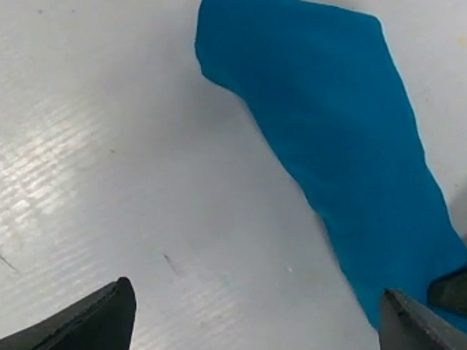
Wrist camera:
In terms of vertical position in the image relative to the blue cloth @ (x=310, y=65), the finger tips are further down.
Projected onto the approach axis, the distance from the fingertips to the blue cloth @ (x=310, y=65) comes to 16 centimetres.
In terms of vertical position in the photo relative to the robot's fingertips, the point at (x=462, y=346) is further down.
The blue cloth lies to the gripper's right.
